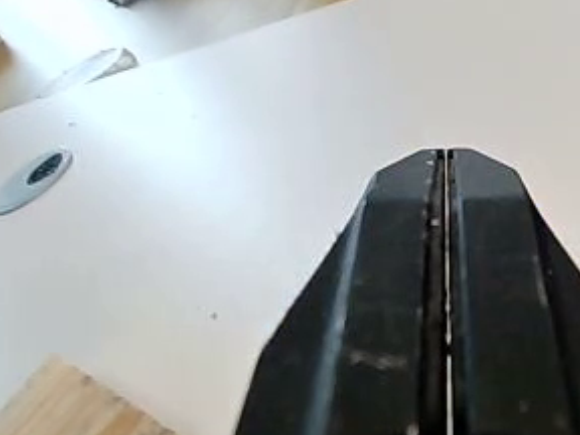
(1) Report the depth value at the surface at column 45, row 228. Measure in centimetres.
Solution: Estimated at 41.2 cm.
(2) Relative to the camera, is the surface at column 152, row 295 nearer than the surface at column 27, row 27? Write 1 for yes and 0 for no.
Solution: 1
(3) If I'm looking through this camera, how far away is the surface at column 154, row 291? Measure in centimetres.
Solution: Depth: 30.5 cm.
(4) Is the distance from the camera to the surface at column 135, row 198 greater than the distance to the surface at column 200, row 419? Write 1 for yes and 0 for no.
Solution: 1
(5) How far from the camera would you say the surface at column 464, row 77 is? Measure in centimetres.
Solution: The camera is 29.8 cm from the surface at column 464, row 77.
